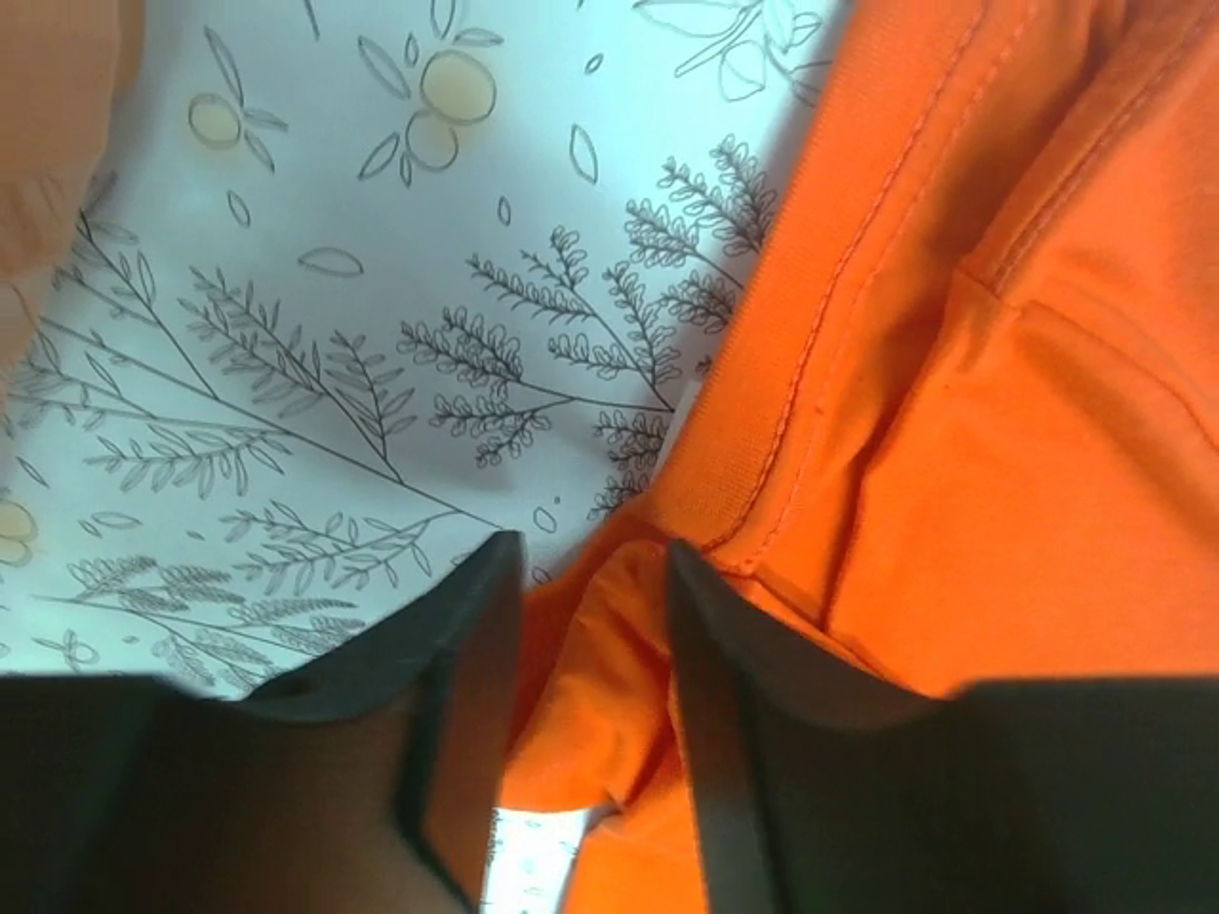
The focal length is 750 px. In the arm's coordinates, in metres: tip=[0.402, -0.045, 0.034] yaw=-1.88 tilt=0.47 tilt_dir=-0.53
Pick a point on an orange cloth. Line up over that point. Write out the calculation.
Orange cloth: at (945, 461)
Spot straight below the gripper: (579, 510)
Gap right in the image ≈ 0.078 m
Gap up in the image ≈ 0.013 m
Image right, in the arm's axes = (cos(yaw), sin(yaw)) = (cos(-1.88), sin(-1.88)) = (-0.304, -0.953)
Image up, in the arm's axes = (-sin(yaw), cos(yaw)) = (0.953, -0.304)
Move = gap right × image right + gap up × image up = 0.078 × (-0.304, -0.953) + 0.013 × (0.953, -0.304) = (-0.011, -0.078) m
Goal = tip + move = (0.402, -0.045) + (-0.011, -0.078) = (0.391, -0.123) m
Distance to move = √((-0.011)² + (-0.078)²) = 0.079 m
Already lined up (within 0.02 m)? 0.079 ≥ 0.02, so no
